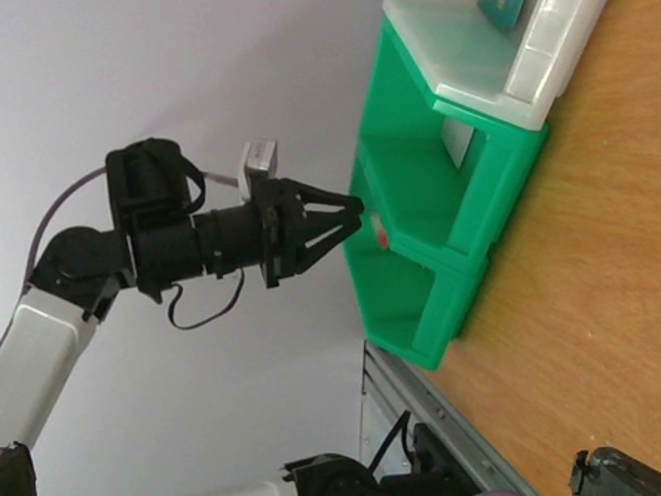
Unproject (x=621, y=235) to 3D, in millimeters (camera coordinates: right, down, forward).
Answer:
(158, -7, 325)

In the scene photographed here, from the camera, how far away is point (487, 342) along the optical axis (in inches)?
18.61

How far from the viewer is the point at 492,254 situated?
0.463 m

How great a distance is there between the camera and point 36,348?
445mm

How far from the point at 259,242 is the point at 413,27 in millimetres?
208

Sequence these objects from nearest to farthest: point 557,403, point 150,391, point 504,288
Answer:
point 557,403 < point 504,288 < point 150,391

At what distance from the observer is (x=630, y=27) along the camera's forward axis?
0.318 m

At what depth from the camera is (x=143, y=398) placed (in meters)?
0.746

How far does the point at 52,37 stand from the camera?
0.636 m

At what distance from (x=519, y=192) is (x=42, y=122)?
52.1 centimetres

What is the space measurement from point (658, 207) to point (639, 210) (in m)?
0.014

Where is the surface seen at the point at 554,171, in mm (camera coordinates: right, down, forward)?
(144, -49, 384)

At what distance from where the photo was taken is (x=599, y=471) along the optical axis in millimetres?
86

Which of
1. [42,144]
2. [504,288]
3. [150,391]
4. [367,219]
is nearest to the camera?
[504,288]

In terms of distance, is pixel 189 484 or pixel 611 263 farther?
pixel 189 484

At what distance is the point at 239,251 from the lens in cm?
49.5

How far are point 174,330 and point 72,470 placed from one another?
23.5 cm

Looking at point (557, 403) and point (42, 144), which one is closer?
point (557, 403)

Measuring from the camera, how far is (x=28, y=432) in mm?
435

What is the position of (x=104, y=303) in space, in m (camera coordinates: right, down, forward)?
(-0.190, 0.047, 0.481)

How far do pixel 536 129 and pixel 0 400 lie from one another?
0.429m

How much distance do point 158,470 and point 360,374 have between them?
0.306 metres

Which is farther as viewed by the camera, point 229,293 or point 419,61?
point 229,293
